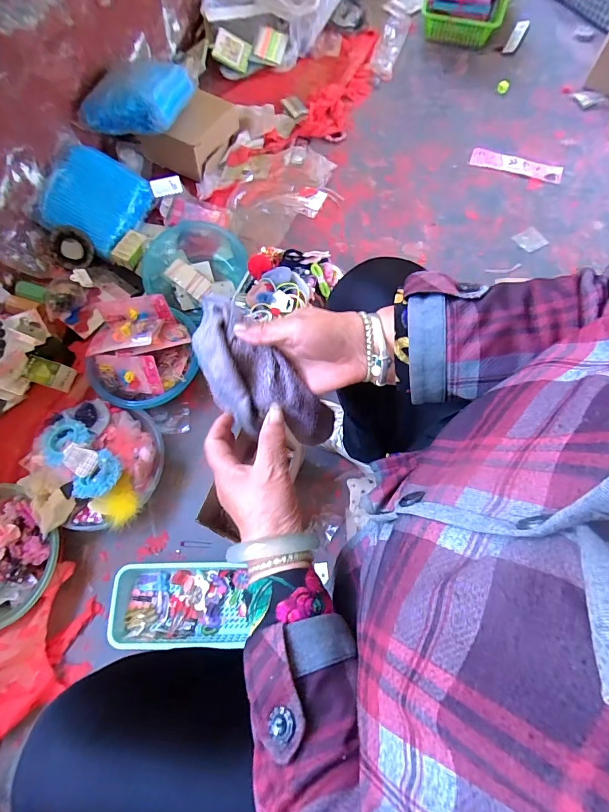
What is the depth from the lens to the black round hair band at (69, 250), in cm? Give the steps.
Edges: (50, 248), (94, 248)
Actual size across the view ≈ 10.3 cm
Size in pixels = 94 - 50 = 44 px
Focal length ≈ 400 px
Distance = focal length * actual size / size in pixels = 400 * 10.3 / 44 = 93.6 cm
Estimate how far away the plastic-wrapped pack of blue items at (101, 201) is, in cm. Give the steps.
Edges: (51, 171), (144, 222)
Actual size across the view ≈ 25.1 cm
Size in pixels = sqrt((144 - 51)^2 + (222 - 171)^2) = 106 px
Distance = focal length * actual size / size in pixels = 400 * 25.1 / 106 = 94.7 cm
